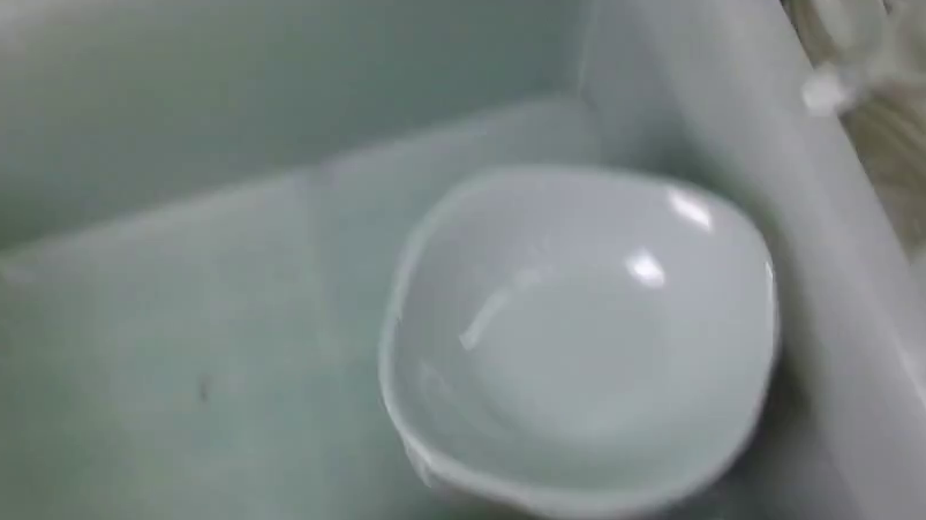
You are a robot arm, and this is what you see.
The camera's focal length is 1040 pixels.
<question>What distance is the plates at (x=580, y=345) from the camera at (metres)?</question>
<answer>0.349 m</answer>
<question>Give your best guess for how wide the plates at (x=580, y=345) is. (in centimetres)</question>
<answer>12.3 cm</answer>
